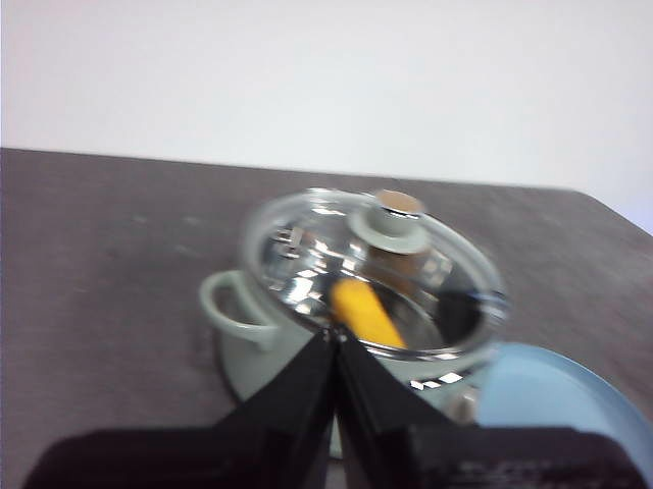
Q1. How far must I push the gripper forward so the fingertips line up with the yellow corn located at (364, 311)? Report lengths in millimetres. Just the number.
A1. 272

Q2. How far should the hand move laterally to line up with the yellow corn located at (364, 311)? Report lengths in millimetres. Just the number. Positive means left.
A2. -29

